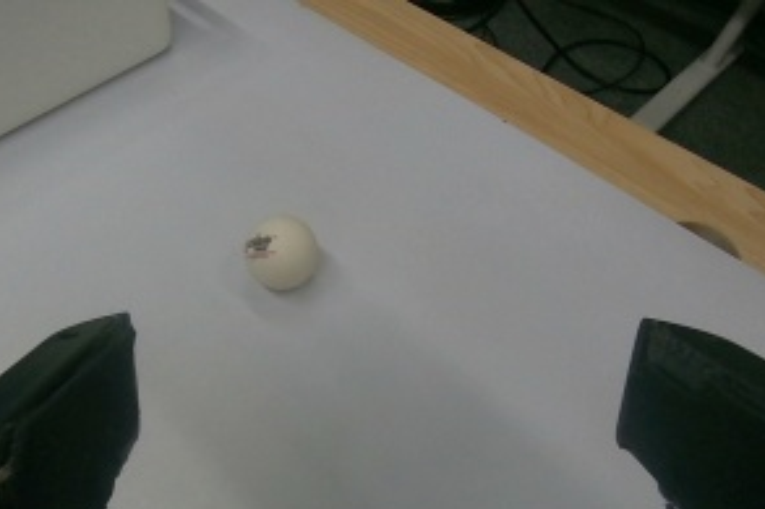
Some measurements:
(1) I'm wondering whether the ball is less wide than 5 cm. Reply YES or NO.
Solution: YES
(2) How far is the ball from where the picture was taken in cm? Round it.
Solution: 29 cm
